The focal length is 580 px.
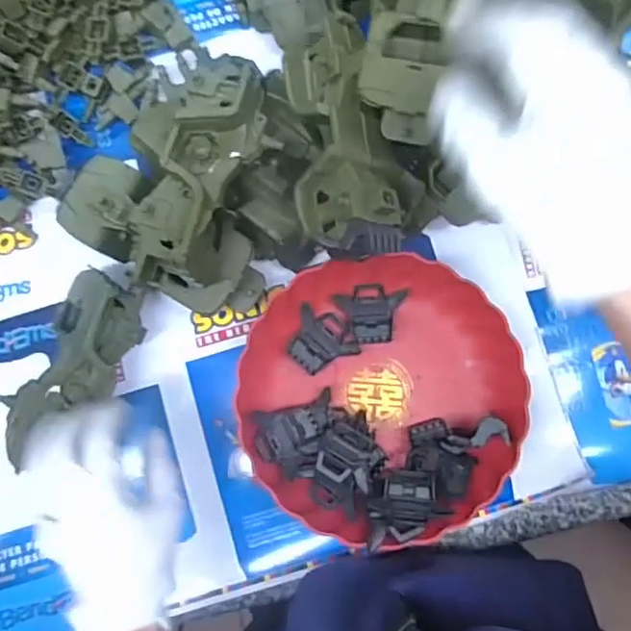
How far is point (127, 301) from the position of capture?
509 mm

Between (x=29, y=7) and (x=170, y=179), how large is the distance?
0.25 m

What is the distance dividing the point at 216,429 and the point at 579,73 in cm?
40.9

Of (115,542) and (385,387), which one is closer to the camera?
(115,542)

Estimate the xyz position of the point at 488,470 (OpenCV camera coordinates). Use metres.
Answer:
(0.148, 0.133, 0.499)

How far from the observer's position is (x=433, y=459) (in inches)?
20.12

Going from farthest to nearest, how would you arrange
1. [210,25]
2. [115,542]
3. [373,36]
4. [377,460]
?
[210,25] > [377,460] > [373,36] > [115,542]

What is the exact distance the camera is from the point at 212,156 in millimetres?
464

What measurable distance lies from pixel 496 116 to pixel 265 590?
440 millimetres

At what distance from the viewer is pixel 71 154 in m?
0.58

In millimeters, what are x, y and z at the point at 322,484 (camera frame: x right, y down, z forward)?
(6, 149, 513)

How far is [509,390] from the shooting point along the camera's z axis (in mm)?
503

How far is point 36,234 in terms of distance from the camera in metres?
0.57

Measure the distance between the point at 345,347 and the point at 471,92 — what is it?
0.935 feet

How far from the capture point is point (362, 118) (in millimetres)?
455

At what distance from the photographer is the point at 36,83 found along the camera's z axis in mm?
553

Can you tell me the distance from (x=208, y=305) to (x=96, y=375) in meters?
0.12

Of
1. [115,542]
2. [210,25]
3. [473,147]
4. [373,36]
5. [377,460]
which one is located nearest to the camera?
[473,147]

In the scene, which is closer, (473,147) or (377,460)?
(473,147)

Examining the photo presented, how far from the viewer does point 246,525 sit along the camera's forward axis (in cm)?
53.2

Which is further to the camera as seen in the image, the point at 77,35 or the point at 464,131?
the point at 77,35

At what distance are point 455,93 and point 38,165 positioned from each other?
423 mm

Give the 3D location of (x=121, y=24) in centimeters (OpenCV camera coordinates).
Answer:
(-18.7, -28.1, 56.3)
